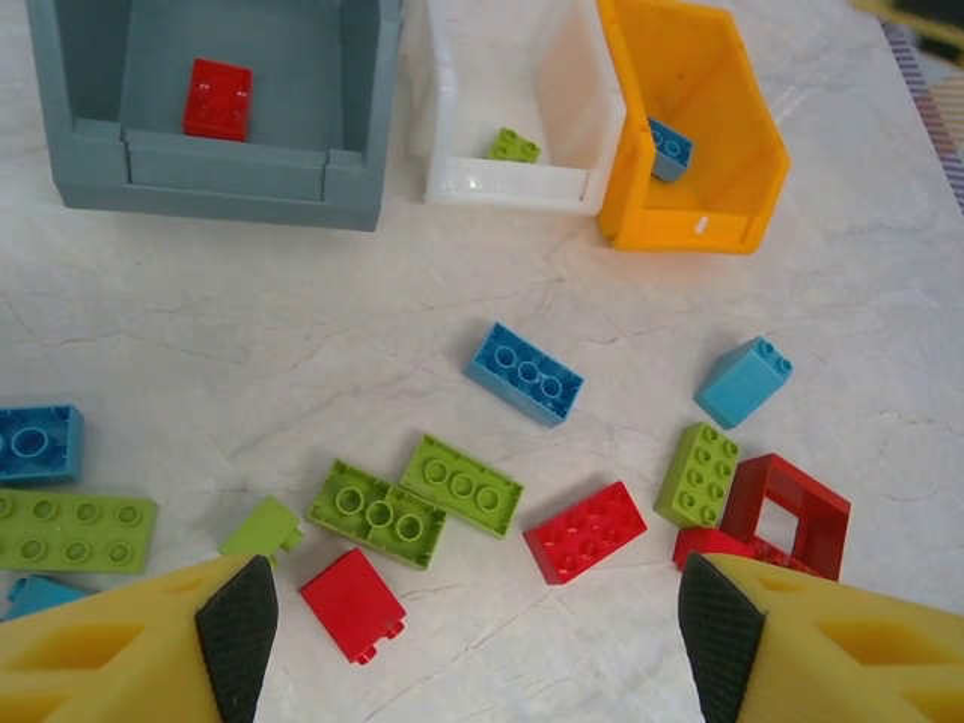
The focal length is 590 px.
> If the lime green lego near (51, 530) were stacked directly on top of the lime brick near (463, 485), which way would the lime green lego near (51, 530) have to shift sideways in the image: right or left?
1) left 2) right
2)
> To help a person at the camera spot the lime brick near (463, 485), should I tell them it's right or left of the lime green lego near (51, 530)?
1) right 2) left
1)
